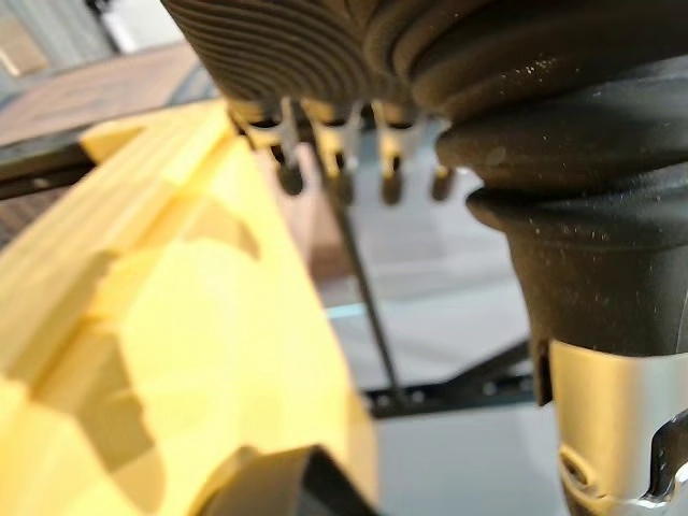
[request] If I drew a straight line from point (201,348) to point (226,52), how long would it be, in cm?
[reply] 11.3 cm
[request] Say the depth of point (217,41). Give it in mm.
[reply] 76 mm
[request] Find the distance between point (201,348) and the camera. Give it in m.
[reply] 0.140 m
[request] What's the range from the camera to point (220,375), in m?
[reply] 0.150 m
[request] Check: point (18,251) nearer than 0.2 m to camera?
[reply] yes
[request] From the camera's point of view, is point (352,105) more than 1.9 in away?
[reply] yes
